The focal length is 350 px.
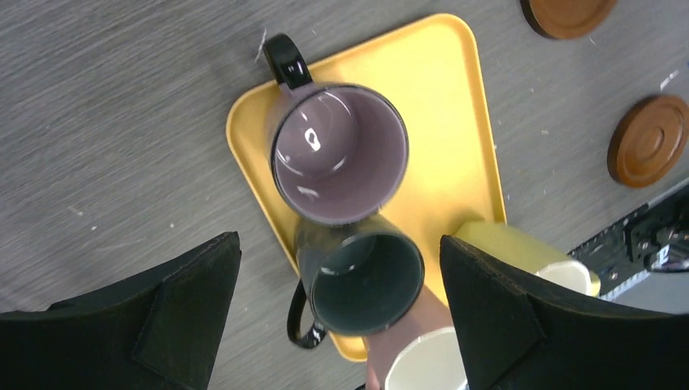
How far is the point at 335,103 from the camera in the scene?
0.288 meters

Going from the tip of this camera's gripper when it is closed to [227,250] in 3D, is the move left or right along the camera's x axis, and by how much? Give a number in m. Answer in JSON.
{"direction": "left", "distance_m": 0.042}

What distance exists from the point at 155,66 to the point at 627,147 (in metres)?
0.483

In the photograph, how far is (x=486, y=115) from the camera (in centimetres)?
32.6

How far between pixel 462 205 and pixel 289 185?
0.690ft

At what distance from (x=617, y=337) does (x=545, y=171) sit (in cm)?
38.3

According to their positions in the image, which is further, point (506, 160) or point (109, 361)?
point (506, 160)

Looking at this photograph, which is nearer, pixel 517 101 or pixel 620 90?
pixel 517 101

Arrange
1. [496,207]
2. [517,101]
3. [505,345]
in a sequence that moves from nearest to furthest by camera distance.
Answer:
1. [505,345]
2. [517,101]
3. [496,207]

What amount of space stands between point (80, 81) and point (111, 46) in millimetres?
32

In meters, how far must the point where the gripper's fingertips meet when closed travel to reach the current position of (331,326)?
0.138

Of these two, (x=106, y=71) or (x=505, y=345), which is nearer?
(x=505, y=345)

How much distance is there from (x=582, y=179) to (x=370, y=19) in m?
0.314

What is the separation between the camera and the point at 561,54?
340 mm

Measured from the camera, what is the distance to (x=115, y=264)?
28.7cm

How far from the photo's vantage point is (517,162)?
37.1 centimetres

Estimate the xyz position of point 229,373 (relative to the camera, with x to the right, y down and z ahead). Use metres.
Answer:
(-0.118, 0.181, 0.358)

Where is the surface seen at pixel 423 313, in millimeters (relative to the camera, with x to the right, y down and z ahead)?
(63, 92, 278)

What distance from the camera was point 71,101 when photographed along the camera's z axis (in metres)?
0.239

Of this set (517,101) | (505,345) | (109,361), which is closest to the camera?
(109,361)

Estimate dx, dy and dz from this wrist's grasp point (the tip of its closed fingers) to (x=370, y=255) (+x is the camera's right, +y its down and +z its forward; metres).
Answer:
(0.028, 0.038, 0.185)

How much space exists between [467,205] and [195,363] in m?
0.320

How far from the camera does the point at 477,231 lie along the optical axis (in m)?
0.344

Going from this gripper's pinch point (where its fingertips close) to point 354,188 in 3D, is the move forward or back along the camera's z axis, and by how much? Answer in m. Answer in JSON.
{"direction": "forward", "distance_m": 0.110}

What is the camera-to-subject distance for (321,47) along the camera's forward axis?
10.81 inches

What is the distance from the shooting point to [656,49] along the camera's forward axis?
372mm

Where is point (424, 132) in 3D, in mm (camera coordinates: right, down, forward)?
(74, -60, 324)
